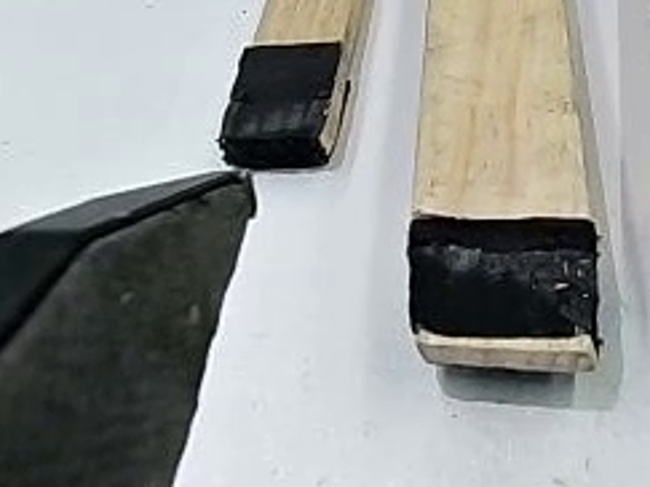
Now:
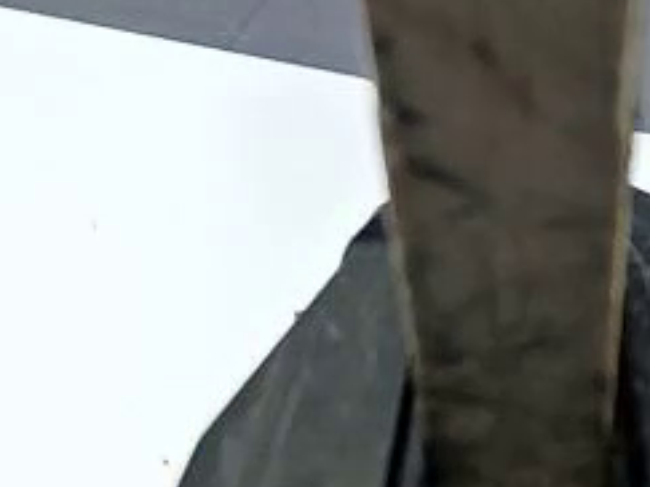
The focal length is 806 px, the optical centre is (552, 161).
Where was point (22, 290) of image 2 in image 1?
out of view
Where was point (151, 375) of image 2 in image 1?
out of view
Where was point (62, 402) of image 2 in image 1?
out of view
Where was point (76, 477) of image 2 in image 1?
out of view
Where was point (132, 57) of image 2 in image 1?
out of view
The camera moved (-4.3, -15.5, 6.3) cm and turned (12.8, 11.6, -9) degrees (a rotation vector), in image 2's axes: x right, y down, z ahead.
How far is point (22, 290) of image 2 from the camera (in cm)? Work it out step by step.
In image 1: out of view, so can't triangulate
Estimated depth ≈ 28.2 cm
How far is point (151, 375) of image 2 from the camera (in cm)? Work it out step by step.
In image 1: out of view, so can't triangulate
Estimated depth ≈ 26.5 cm
